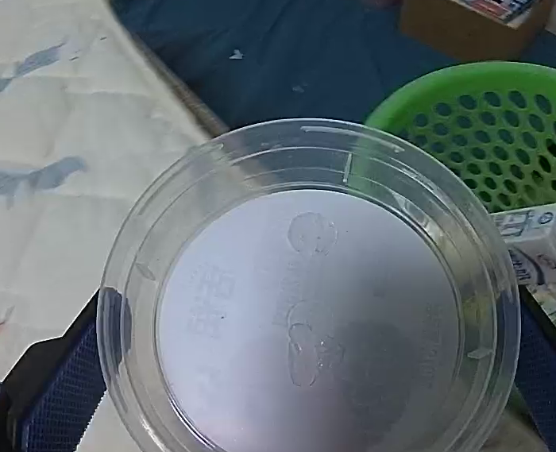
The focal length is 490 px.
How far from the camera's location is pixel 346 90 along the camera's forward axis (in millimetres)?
709

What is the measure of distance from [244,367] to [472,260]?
0.189 feet

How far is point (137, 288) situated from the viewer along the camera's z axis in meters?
0.114

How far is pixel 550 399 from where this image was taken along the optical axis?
8.3cm

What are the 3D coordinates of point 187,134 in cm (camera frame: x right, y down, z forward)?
(-5.0, -5.0, 26.5)

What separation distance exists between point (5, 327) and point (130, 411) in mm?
138

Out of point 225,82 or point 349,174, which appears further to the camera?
point 225,82

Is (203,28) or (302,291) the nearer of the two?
(302,291)

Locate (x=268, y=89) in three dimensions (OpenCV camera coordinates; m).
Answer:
(-0.016, -0.207, 0.724)

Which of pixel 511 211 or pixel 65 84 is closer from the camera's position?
pixel 65 84

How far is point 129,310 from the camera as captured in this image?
111mm

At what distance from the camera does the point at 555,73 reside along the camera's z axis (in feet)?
1.074

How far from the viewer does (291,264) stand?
113mm

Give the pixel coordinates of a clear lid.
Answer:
[306, 322]

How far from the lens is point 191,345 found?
110 mm

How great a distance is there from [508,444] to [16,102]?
13.41 inches

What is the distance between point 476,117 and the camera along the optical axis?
1.190 ft

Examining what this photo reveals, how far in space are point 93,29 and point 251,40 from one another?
1.651ft
